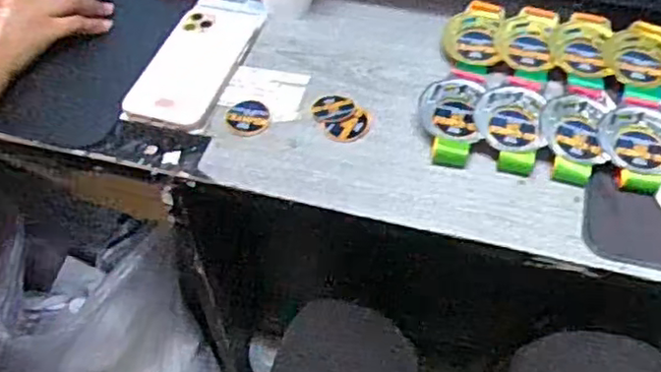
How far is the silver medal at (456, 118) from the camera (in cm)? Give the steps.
Edges: (455, 68), (445, 166)
Real size parallel to the image plane ≈ 8.0 cm
Size in pixels = sqrt((455 - 445)^2 + (166 - 68)^2) = 99 px
Focal length ≈ 650 px
Depth = focal length * real size / size in pixels = 650 * 8.0 / 99 = 52.5 cm
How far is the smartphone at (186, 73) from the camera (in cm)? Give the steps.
Edges: (239, 0), (155, 125)
Real size parallel to the image plane ≈ 13.7 cm
Size in pixels = sqrt((239 - 155)^2 + (125 - 0)^2) = 151 px
Depth = focal length * real size / size in pixels = 650 * 13.7 / 151 = 59.0 cm
